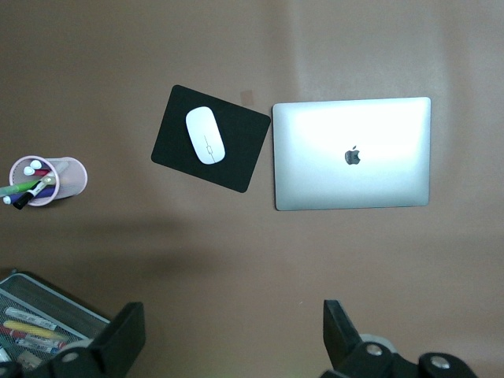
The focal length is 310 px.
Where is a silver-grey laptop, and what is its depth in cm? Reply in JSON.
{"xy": [354, 153], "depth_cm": 59.7}
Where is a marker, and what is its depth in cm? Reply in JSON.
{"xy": [48, 190], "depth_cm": 55.4}
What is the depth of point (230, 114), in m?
0.605
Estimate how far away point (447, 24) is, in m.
0.567
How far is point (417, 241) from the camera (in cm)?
61.7
